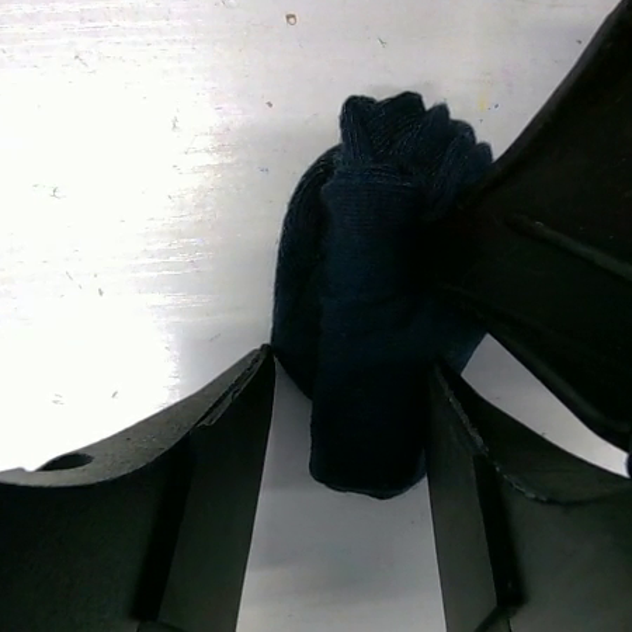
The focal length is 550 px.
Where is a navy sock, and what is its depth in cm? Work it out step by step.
Location: (363, 326)
Edge pixels: (366, 494), (393, 97)
Size in pixels = √((393 − 366)² + (494 − 97)²) = 398 px
Physical size ≈ 10.1 cm
Distance from the camera = focal length × physical size ÷ size in pixels = 550 × 10.1 ÷ 398 = 14.0 cm
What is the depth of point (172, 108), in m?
0.142
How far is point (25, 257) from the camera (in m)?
0.140
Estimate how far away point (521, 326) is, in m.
0.109
